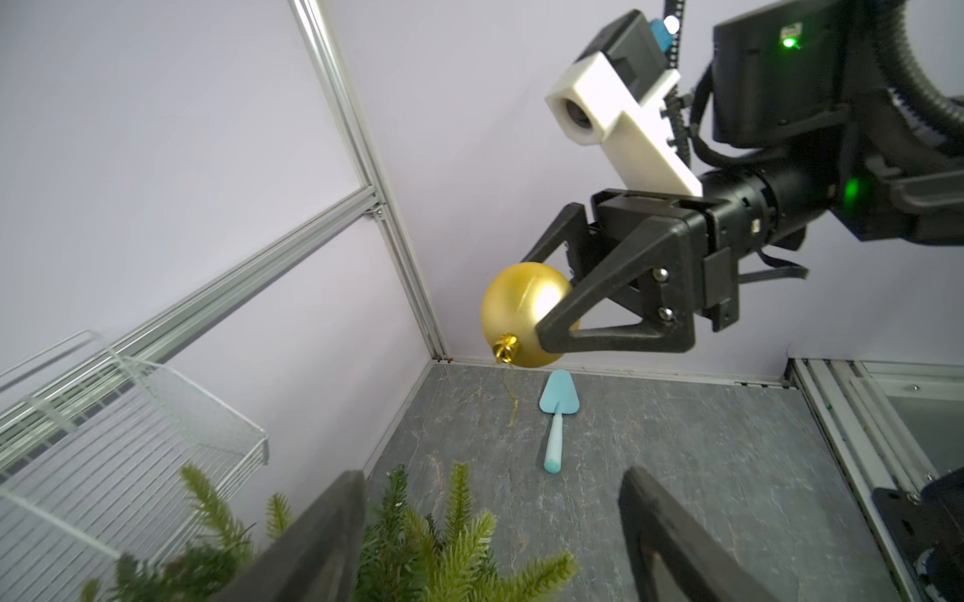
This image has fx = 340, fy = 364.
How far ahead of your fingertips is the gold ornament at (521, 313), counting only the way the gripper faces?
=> 3.2 in
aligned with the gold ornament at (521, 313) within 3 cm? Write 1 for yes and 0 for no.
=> 1
